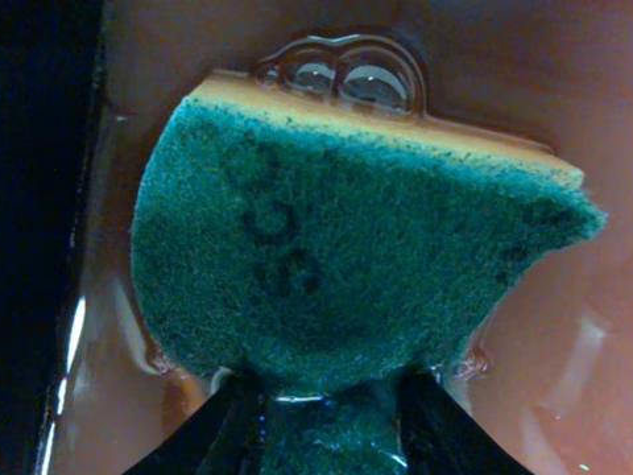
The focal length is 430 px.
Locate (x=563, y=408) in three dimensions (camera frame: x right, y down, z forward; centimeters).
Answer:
(6.1, 4.2, 10.2)

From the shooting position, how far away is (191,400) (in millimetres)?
89

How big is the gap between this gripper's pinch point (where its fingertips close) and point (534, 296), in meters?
0.05

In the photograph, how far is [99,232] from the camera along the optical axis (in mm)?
79

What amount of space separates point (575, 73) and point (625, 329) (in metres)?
0.06

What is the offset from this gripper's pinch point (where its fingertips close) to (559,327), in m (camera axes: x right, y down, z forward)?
(0.055, -0.013, 0.003)

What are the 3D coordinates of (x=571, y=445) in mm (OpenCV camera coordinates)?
(64, 52, 105)

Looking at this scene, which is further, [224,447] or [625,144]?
[625,144]

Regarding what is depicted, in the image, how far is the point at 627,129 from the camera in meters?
0.09

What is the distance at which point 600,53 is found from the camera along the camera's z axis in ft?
0.28

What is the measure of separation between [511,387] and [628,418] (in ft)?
0.11

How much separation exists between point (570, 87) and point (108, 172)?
92 millimetres

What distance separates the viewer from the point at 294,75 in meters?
0.07

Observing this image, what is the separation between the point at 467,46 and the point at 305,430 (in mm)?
80

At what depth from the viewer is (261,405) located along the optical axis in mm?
89

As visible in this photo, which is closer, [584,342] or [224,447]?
[224,447]

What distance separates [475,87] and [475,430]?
0.06 m

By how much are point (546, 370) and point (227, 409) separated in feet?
0.25

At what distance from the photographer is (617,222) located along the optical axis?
93mm

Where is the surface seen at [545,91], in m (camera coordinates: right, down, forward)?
(0.047, -0.030, 0.086)

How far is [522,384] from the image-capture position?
10.0 centimetres

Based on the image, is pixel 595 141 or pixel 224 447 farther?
pixel 595 141

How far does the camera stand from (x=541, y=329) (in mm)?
97
